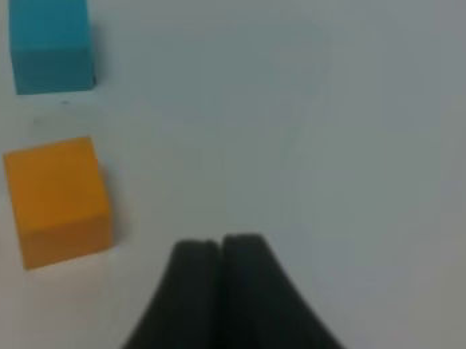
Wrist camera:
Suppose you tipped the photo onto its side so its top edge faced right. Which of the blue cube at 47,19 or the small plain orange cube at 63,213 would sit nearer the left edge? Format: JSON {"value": "the small plain orange cube"}
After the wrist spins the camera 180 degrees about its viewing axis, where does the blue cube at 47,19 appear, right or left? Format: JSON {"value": "right"}
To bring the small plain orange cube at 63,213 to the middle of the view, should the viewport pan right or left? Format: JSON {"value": "left"}
